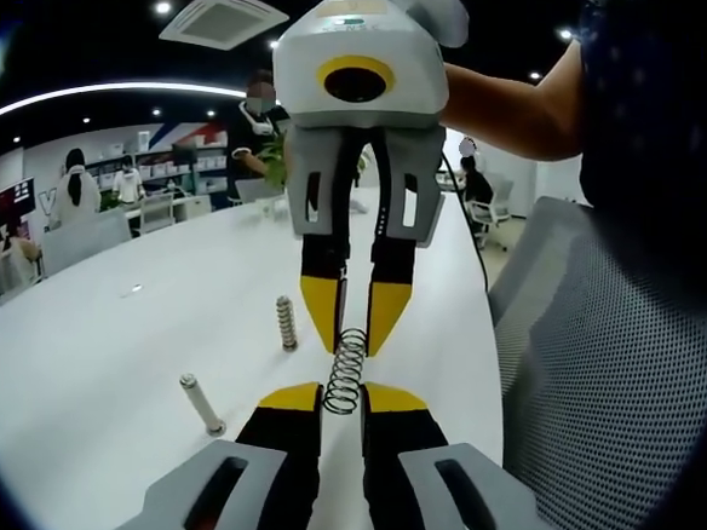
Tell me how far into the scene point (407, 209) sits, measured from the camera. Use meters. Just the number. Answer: 0.126
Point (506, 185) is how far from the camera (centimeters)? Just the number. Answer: 347.1
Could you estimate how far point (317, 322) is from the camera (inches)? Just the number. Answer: 5.4
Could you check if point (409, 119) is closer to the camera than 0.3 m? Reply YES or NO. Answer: YES
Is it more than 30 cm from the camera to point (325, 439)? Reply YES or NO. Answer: NO
